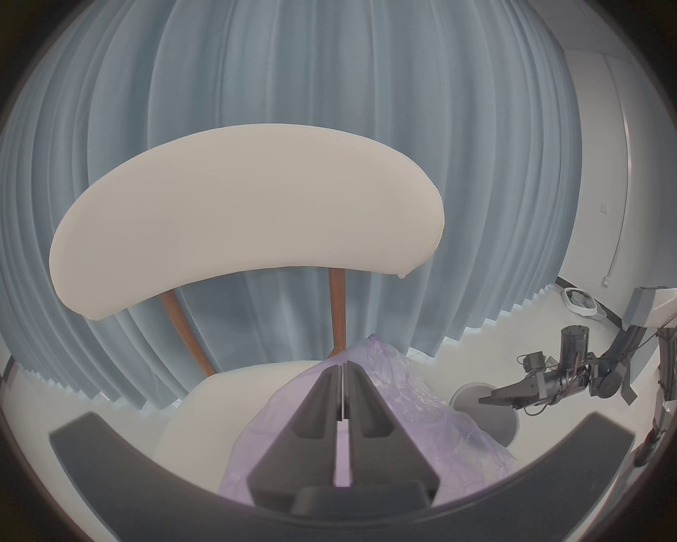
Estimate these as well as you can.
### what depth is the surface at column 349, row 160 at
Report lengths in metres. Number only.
0.180

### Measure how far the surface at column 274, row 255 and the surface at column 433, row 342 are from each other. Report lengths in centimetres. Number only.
77.2

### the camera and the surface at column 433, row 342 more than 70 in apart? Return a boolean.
False

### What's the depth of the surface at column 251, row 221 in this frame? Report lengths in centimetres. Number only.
21.1

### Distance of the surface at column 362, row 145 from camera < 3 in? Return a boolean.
False

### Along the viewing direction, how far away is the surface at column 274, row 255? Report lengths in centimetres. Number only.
24.4

